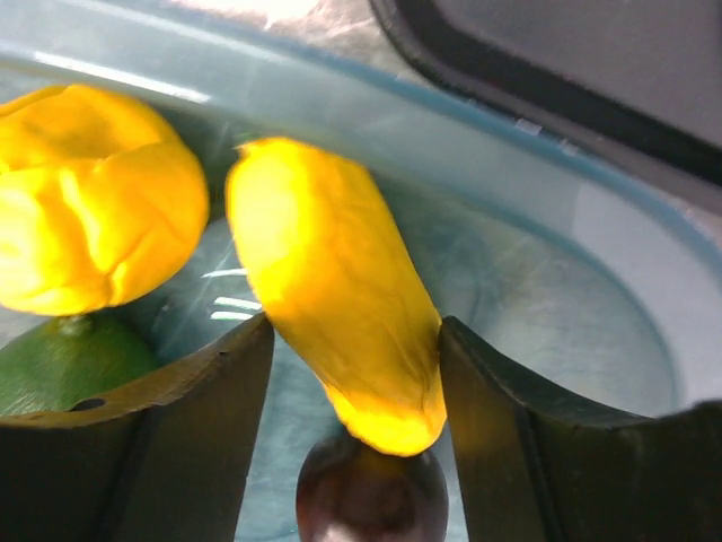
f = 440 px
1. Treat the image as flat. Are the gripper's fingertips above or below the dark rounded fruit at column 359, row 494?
Above
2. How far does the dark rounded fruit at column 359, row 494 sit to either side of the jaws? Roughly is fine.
Right 2 mm
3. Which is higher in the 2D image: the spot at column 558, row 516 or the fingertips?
The fingertips
